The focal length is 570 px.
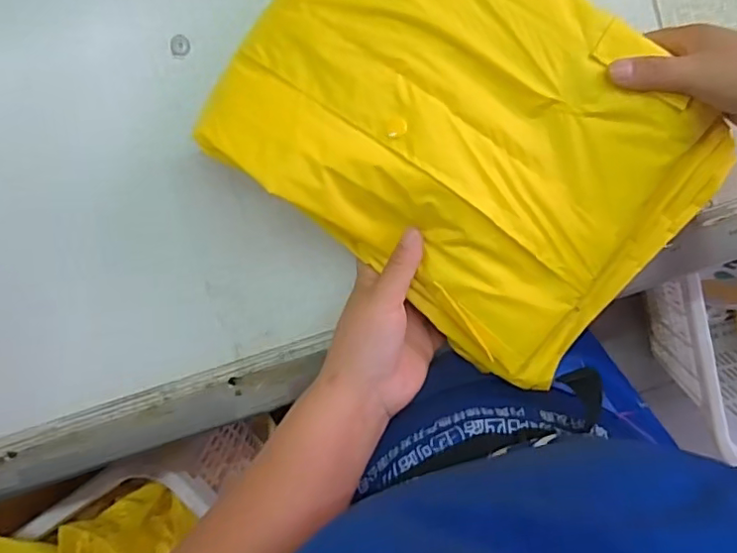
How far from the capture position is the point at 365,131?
36.3cm

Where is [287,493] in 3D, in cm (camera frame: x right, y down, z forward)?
(-4.4, 12.2, 34.8)

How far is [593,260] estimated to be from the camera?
367 millimetres

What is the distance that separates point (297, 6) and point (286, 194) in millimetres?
126

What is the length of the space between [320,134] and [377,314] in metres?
0.122

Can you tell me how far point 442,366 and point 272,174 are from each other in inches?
7.37

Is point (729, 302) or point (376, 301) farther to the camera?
point (729, 302)

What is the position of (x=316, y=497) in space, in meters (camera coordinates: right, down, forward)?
(-0.028, 0.126, 0.349)

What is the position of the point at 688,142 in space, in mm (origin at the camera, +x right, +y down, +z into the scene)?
(212, -88, 350)

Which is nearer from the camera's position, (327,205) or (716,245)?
(327,205)

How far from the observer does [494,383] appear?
1.386 feet

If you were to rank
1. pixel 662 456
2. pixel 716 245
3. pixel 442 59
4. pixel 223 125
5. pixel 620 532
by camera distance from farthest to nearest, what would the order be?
1. pixel 716 245
2. pixel 223 125
3. pixel 442 59
4. pixel 662 456
5. pixel 620 532

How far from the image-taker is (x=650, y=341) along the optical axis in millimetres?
1317

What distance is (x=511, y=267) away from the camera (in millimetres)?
369

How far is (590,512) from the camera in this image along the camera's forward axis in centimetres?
20.9

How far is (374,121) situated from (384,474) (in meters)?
0.237

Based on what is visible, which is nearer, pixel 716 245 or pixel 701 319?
pixel 716 245

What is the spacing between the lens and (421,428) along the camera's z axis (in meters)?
0.407

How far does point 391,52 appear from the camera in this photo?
1.167ft

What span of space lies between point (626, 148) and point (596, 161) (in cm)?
2.0

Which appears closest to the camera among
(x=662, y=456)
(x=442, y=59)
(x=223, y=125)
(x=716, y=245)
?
(x=662, y=456)

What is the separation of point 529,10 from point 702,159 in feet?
0.527

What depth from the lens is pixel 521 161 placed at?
0.355 meters
